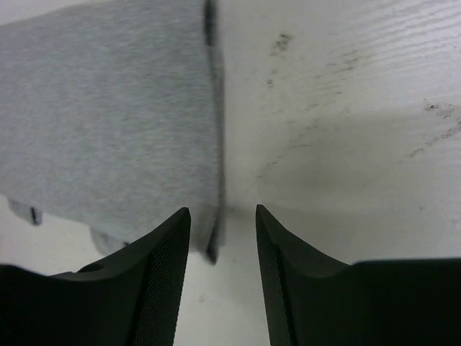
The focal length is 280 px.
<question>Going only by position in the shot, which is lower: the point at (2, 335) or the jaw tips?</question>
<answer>the point at (2, 335)</answer>
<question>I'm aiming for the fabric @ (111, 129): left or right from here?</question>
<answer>left</answer>
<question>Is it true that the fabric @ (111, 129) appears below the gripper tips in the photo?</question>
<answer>no</answer>
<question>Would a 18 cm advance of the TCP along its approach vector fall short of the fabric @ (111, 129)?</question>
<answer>no</answer>
